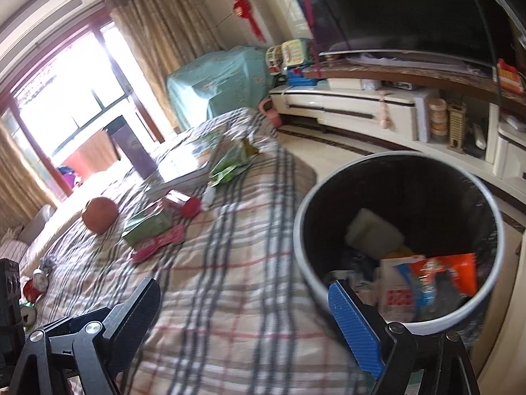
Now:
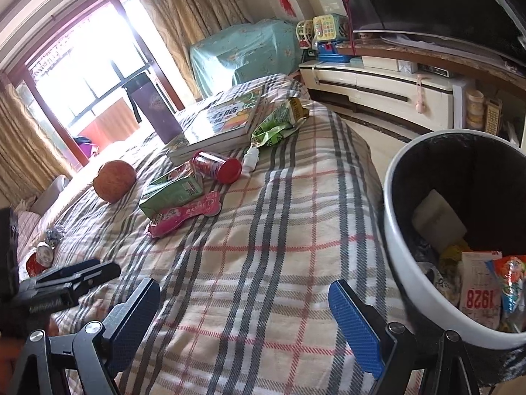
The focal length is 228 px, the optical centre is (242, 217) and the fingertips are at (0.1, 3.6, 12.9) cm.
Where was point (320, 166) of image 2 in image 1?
[259, 200]
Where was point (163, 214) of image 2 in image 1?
[142, 243]
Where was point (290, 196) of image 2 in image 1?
[234, 226]
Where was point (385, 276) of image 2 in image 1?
[295, 282]
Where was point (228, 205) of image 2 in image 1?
[190, 235]
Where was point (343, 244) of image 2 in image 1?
[267, 259]
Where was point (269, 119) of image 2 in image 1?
[224, 159]
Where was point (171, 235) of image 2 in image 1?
[148, 260]
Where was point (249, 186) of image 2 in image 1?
[206, 218]
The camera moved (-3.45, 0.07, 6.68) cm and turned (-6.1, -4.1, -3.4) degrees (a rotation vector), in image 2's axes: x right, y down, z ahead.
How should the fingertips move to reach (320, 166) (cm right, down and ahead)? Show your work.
Same point in image 1: (259, 200)
Lens distortion: too large to triangulate
Estimated depth ≈ 21.3 cm
Right of the camera ≈ 7.8 cm
Down from the camera ≈ -5.0 cm
Offset = (right, down, depth) − fingertips = (7.8, -5.0, 21.3) − (0.1, 3.6, 12.9) = (7.7, -8.6, 8.4) cm
Would the fingertips close on that exact spot? no
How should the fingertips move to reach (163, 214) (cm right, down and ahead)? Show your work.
Same point in image 1: (142, 243)
Lens distortion: small
With the camera's turn undone = (142, 243) rotated by (6.1, 4.1, 3.4) degrees = (161, 213)
Parallax in x = 161 − 163 = -2 px, too small to triangulate
Estimated depth ≈ 27.0 cm
Right of the camera ≈ -9.7 cm
Down from the camera ≈ -0.4 cm
Offset = (right, down, depth) − fingertips = (-9.7, -0.4, 27.0) − (0.1, 3.6, 12.9) = (-9.8, -4.0, 14.1) cm
Would the fingertips close on that exact spot? no
